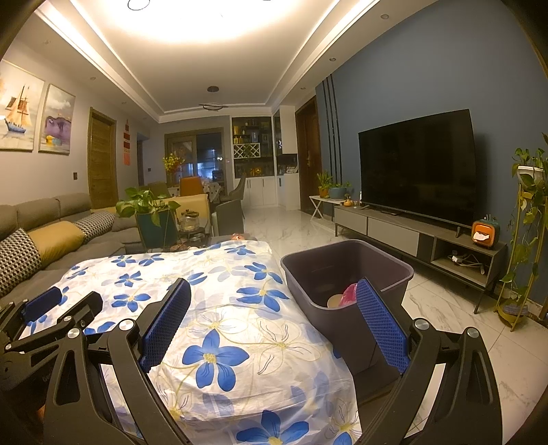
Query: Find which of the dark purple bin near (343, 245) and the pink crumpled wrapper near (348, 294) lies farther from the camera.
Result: the dark purple bin
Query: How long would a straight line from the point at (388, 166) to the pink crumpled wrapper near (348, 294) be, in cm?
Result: roughly 184.9 cm
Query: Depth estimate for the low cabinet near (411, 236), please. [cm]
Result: roughly 134.9 cm
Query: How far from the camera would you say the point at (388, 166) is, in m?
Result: roughly 1.809 m
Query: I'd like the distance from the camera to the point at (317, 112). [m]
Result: roughly 3.366 m
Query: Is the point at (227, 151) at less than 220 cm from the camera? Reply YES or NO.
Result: NO
